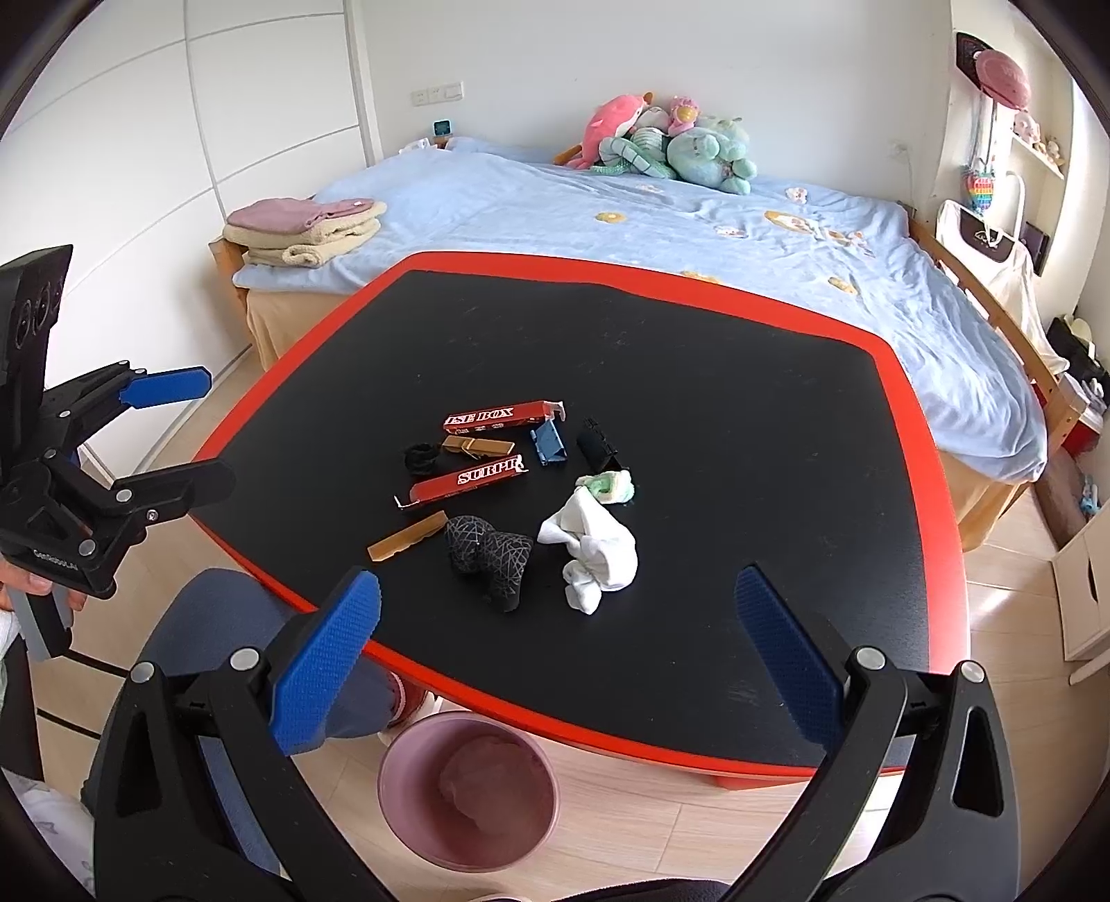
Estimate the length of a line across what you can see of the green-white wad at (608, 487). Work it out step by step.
True size ≈ 3.2 cm
Edge pixels: (585, 488), (633, 486)
Size in pixels = √((633 − 585)² + (488 − 486)²) = 48 px
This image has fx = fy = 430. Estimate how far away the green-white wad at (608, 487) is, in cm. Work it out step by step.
Depth = focal length × true size ÷ size in pixels = 430 × 3.2 ÷ 48 = 28.7 cm
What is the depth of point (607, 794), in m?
0.487
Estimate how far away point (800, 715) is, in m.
0.066
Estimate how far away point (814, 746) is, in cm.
16.7
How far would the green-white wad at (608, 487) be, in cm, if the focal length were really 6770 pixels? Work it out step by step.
Depth = focal length × true size ÷ size in pixels = 6770 × 3.2 ÷ 48 = 451.3 cm
